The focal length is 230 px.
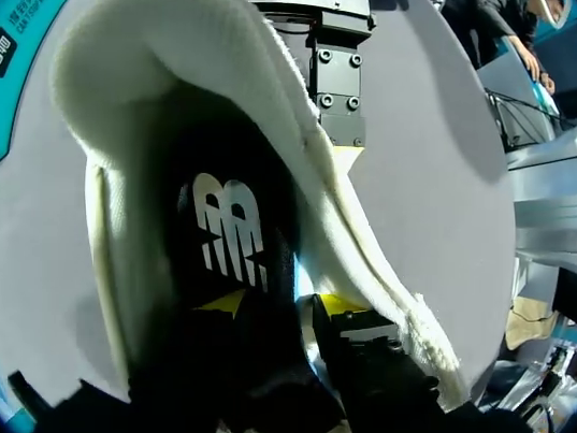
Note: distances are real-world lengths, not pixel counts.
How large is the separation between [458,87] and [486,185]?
0.397 ft

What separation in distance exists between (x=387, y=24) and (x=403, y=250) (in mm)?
239

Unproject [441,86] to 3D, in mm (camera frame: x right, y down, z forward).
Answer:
(165, -139, 174)

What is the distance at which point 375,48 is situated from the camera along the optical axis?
0.159 m

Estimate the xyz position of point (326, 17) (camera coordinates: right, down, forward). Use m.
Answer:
(0.014, -0.077, 0.062)

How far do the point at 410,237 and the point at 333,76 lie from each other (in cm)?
13.5

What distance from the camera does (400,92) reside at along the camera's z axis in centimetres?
16.2

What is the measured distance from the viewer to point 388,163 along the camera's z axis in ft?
0.515

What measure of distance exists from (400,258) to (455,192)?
9.0cm

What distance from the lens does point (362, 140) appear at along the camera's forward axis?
0.281 feet

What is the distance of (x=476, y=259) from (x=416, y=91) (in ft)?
0.604

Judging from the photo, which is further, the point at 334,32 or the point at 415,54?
the point at 415,54

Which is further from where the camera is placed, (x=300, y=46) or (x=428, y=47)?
(x=428, y=47)

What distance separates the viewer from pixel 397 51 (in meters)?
0.164

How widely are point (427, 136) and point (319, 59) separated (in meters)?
0.143

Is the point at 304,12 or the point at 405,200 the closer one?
the point at 304,12

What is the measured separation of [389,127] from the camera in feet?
0.519

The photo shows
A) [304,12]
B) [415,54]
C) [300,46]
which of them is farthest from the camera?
[415,54]

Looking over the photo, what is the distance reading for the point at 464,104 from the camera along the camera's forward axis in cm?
18.2

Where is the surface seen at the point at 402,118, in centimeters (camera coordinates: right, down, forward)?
(9.5, -8.1, 16.1)

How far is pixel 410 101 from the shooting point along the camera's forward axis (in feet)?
0.538

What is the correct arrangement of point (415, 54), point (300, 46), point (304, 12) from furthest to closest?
point (415, 54) → point (300, 46) → point (304, 12)

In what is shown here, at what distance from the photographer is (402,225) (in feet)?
0.520
